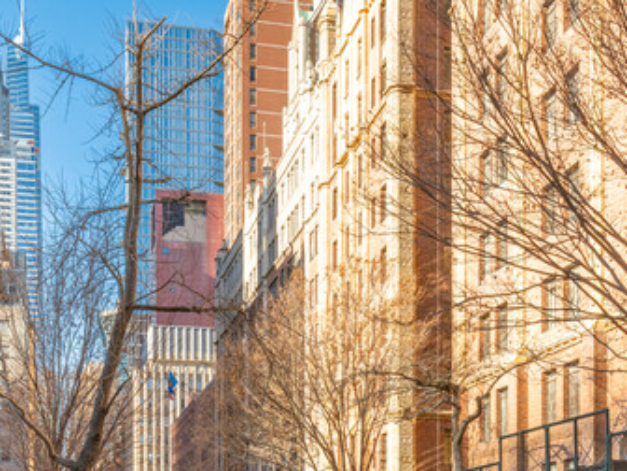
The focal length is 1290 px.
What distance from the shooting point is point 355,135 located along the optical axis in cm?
6159

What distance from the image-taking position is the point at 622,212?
33.7 meters

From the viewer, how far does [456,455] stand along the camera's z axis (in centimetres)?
3150

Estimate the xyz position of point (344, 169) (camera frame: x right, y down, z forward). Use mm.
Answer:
(1550, -3320, 64527)

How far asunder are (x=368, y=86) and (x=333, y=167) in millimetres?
8592

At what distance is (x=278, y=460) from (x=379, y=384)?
33.2ft

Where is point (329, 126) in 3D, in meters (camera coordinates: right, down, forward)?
(0.86, -5.86, 69.20)

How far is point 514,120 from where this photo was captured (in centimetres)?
1859

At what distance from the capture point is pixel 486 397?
4423 cm

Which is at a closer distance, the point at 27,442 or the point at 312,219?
the point at 27,442

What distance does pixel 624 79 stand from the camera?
57.4 feet

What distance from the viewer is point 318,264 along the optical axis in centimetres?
7013

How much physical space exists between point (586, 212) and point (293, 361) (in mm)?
27395

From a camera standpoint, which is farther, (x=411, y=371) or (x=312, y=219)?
(x=312, y=219)

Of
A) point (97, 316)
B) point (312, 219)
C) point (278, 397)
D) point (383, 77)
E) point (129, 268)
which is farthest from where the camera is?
point (312, 219)

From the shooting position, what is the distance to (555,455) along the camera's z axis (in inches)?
1137

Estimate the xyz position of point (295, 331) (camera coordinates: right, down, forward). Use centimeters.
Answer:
(-62, 339, 4537)

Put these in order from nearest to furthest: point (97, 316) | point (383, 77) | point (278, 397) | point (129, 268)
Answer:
point (129, 268)
point (97, 316)
point (278, 397)
point (383, 77)

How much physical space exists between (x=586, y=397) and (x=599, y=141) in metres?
19.5

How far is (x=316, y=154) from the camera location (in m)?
72.6

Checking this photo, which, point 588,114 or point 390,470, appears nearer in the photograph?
point 588,114

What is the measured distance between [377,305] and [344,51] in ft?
76.3

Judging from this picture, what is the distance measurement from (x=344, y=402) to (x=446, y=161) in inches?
953
